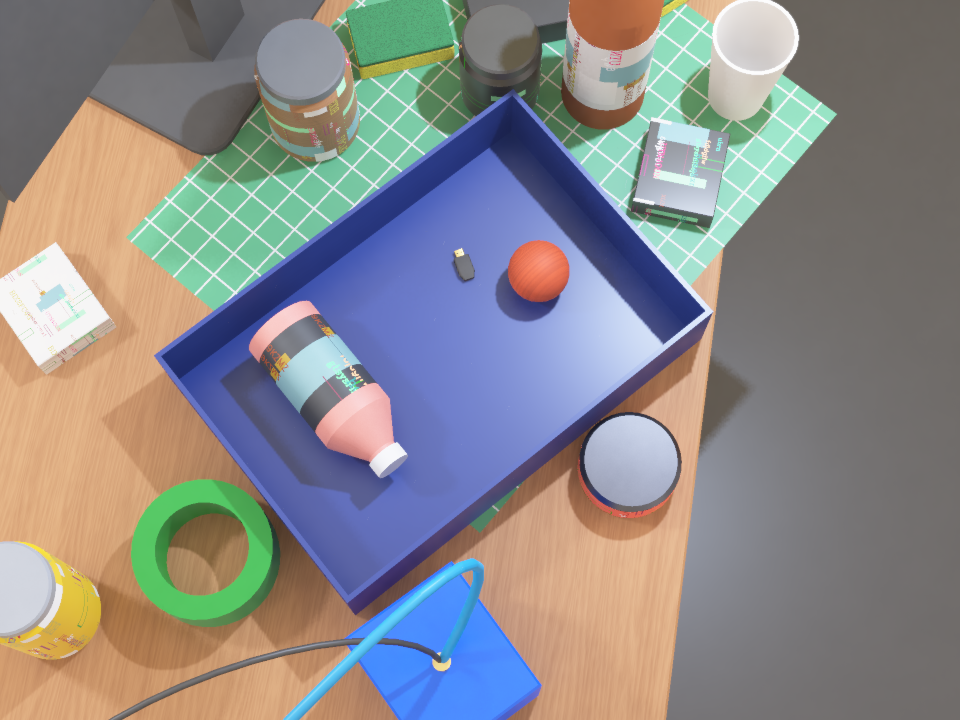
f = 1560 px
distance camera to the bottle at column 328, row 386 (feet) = 4
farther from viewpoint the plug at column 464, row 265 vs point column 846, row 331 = point column 846, row 331
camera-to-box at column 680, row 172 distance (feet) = 5
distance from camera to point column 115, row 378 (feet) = 4
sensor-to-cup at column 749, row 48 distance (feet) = 5
